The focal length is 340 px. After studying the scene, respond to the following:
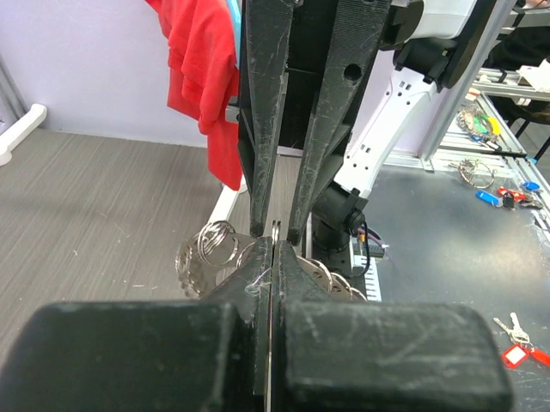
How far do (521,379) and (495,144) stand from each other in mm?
648

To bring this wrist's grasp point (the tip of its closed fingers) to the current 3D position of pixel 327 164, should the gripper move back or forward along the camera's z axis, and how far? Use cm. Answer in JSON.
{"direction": "forward", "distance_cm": 4.0}

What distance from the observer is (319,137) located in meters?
0.152

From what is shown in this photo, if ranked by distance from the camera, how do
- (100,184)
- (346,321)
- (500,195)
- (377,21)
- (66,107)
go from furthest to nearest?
(66,107), (500,195), (100,184), (377,21), (346,321)

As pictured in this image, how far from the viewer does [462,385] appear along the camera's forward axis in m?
0.030

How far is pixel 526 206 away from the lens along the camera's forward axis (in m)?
0.750

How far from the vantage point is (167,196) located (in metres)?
0.687

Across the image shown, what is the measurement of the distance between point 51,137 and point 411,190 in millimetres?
845

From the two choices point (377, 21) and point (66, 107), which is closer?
point (377, 21)

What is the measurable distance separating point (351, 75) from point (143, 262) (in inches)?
20.58

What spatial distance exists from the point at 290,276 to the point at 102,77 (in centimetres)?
83.3

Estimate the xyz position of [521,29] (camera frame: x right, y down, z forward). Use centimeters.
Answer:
(98.9, -71.7, 134.0)

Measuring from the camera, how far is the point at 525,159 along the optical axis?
879mm

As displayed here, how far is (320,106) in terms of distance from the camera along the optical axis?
0.494ft

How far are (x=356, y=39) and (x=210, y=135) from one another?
1.327ft

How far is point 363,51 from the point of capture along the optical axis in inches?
5.75

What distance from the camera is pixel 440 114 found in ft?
2.481

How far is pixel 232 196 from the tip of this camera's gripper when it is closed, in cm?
53.6

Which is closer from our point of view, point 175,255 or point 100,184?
point 175,255

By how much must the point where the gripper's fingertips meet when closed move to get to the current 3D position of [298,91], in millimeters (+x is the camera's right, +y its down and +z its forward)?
(14, -74, 16)

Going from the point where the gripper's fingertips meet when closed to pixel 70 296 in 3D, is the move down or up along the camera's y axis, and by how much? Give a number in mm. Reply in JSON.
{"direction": "down", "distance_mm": 123}

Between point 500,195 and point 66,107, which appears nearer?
point 500,195

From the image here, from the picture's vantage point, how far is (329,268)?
59.0 cm

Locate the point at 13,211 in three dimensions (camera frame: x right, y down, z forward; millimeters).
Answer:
(-496, 7, 630)

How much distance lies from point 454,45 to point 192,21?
339 mm

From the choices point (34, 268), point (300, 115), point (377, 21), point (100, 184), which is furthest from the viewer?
point (100, 184)

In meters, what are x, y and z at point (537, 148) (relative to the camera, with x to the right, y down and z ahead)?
(1.534, -0.344, 1.946)
